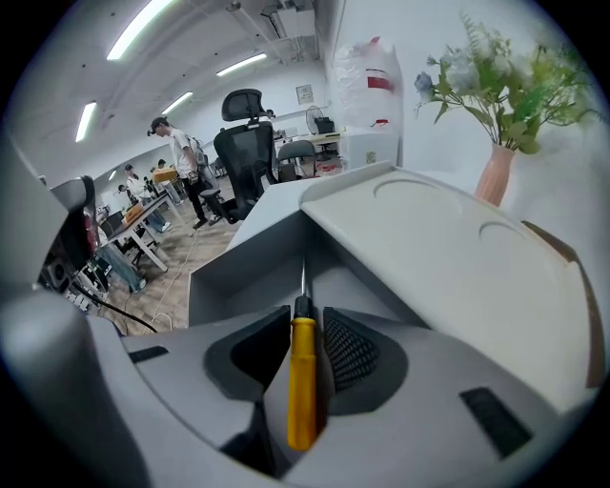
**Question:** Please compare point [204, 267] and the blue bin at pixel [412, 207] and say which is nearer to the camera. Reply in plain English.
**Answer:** I don't see a blue bin.

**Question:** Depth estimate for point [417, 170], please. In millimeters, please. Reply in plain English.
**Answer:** In this image, the depth of point [417, 170] is roughly 542mm.

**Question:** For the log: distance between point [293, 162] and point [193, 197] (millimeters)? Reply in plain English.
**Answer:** The vector from point [293, 162] to point [193, 197] has a length of 1910mm.

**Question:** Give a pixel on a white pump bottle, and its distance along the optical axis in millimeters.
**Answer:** I can't spot any white pump bottle.

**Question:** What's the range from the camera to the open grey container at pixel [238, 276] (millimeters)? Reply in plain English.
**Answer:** The z-distance from the camera to the open grey container at pixel [238, 276] is 143mm.

